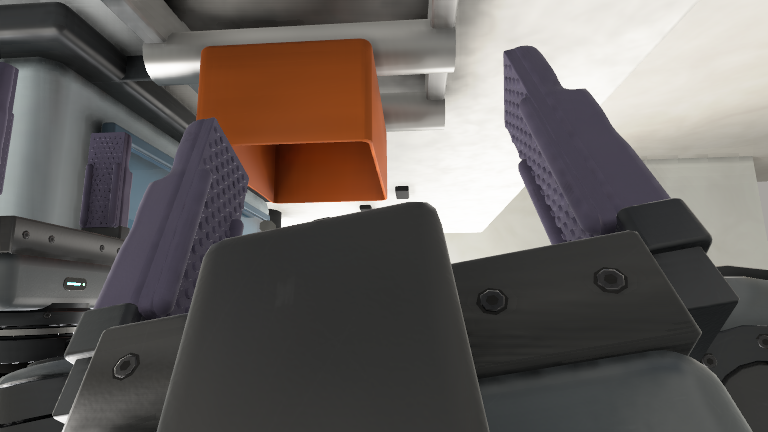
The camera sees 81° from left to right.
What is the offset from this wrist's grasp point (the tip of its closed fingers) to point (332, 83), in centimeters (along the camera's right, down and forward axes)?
(-3.0, -6.2, 16.8)

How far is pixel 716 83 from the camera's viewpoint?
223.4 centimetres

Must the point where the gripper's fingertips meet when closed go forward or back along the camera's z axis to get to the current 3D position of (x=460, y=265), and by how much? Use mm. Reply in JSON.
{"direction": "back", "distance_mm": 80}

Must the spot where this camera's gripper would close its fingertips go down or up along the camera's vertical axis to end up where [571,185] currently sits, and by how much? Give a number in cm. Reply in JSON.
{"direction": "down", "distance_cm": 2.7}

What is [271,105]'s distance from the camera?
0.32m

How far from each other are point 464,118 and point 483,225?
91.8 cm

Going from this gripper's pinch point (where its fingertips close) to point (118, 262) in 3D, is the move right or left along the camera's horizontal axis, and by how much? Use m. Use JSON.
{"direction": "left", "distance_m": 0.057}

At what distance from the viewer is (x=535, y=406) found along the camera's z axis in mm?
57

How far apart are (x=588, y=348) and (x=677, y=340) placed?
12mm

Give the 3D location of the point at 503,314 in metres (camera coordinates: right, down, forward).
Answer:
(0.018, 0.015, 0.067)

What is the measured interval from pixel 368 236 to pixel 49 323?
0.932ft

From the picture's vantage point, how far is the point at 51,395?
0.20 metres

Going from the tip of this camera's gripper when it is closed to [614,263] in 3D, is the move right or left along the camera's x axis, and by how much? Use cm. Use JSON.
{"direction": "right", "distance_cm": 4.2}

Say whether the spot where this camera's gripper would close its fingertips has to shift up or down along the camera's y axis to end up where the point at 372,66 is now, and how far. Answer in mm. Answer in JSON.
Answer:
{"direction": "up", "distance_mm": 78}

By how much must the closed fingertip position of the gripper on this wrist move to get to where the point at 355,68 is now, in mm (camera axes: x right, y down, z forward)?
(-14, -73, 169)

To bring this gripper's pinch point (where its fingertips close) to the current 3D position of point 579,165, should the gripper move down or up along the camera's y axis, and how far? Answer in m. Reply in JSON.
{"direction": "down", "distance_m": 0.022}

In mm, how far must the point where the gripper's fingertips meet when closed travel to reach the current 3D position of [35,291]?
223

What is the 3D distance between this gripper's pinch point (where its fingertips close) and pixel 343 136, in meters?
0.16

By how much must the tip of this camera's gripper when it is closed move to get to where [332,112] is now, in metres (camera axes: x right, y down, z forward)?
(-0.030, -0.040, 0.163)

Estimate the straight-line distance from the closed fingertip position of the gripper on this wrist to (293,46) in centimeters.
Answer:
20.6
